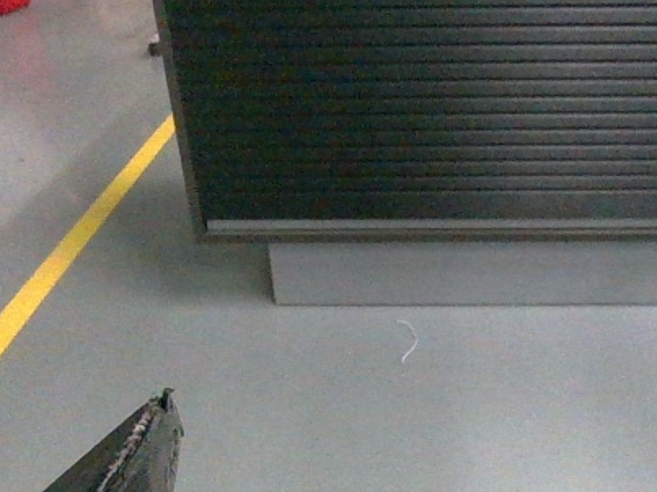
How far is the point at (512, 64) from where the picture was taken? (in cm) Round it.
83 cm

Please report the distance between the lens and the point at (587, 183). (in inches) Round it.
35 in

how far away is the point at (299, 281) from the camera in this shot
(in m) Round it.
1.09 m

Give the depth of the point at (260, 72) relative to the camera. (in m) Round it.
0.87 m

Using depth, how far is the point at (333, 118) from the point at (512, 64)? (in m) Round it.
0.25 m

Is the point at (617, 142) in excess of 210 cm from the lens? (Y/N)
N

